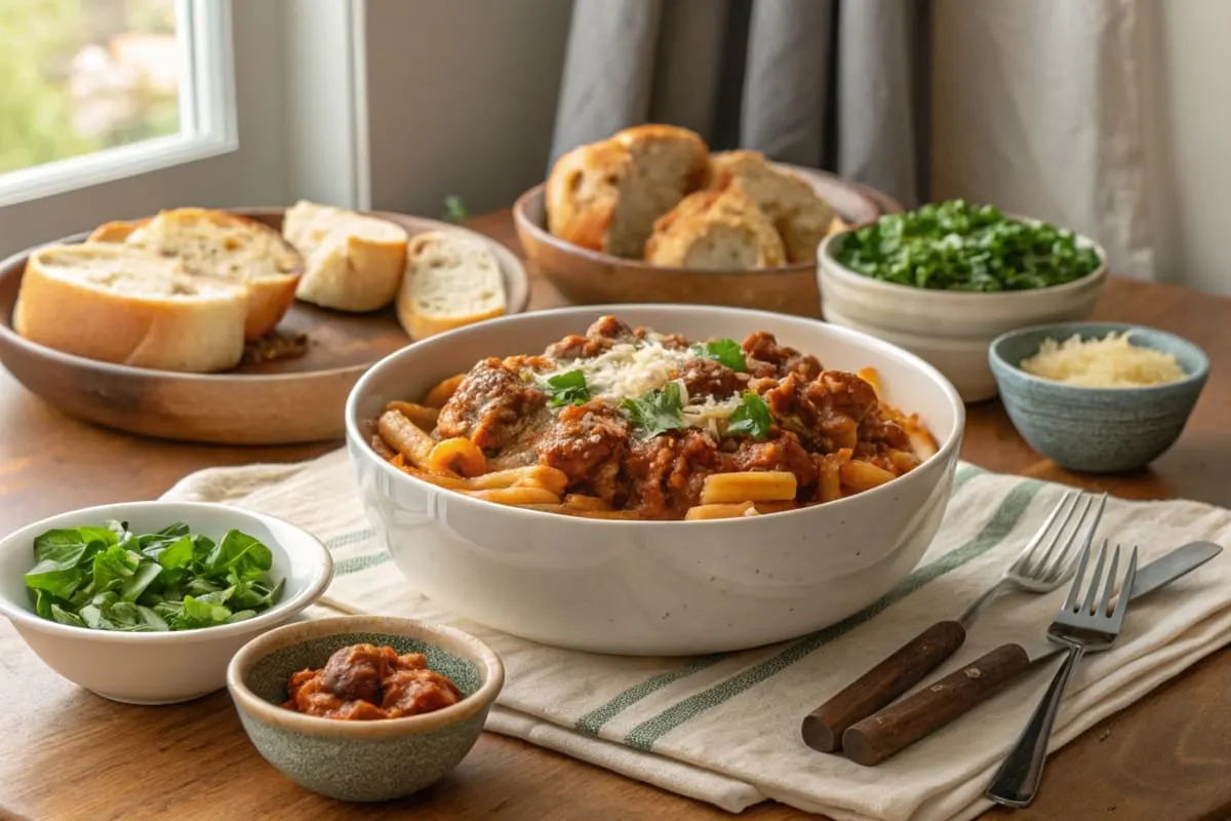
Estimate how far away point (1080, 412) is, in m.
1.217
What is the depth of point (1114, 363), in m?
1.235
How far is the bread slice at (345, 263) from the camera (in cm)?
137.3
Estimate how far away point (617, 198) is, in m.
1.452
